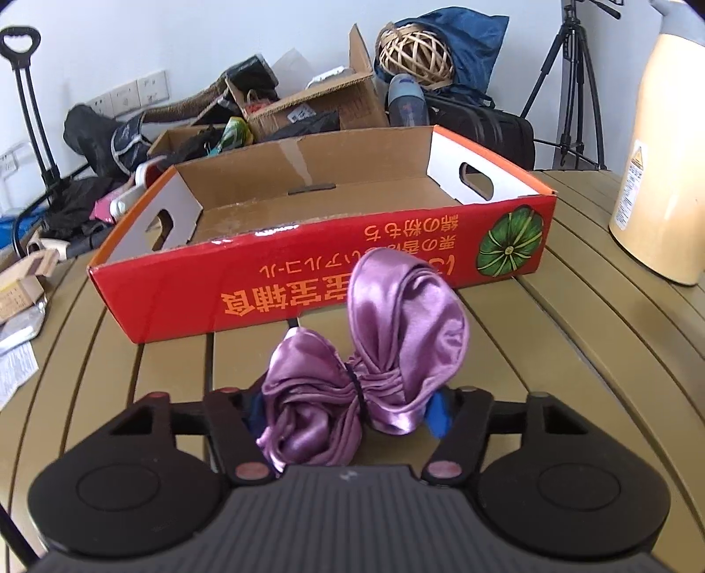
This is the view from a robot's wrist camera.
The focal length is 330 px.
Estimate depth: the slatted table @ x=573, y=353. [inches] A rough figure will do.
7 inches
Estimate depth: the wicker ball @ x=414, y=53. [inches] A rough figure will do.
26 inches
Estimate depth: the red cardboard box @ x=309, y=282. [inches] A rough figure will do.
8 inches
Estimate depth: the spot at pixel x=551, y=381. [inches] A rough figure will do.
7 inches
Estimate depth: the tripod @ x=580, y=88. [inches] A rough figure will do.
28 inches
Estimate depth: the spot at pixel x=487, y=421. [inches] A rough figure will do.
3 inches
